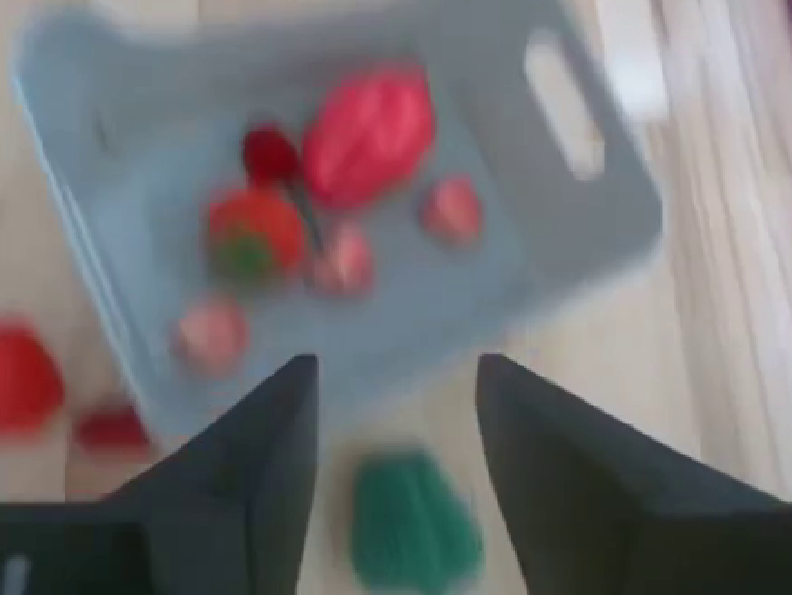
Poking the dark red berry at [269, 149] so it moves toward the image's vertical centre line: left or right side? left
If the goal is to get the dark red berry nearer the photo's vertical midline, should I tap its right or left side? left
